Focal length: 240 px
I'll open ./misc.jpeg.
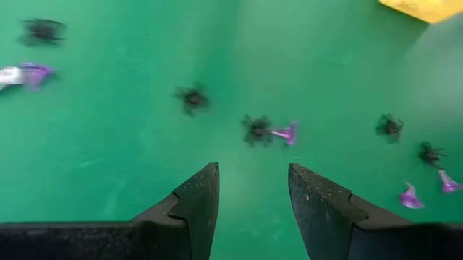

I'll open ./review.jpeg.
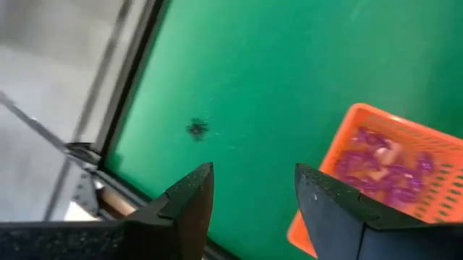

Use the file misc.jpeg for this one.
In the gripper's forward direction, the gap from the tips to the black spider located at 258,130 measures 11.7cm.
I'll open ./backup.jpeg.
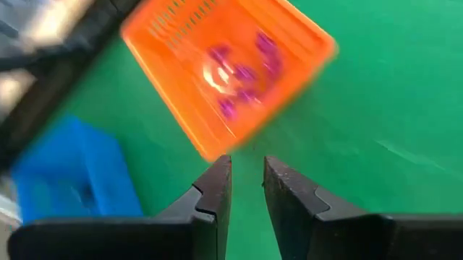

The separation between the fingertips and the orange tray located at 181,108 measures 9.6cm.
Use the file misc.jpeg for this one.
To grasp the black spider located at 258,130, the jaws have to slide right.
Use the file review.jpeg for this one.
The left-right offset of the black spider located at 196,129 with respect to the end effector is 6.4cm to the left.
